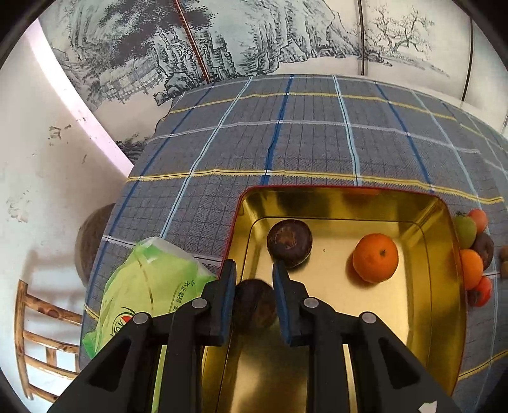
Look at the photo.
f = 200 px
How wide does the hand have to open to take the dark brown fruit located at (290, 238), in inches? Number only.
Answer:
1.4
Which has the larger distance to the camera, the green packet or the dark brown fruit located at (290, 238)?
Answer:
dark brown fruit
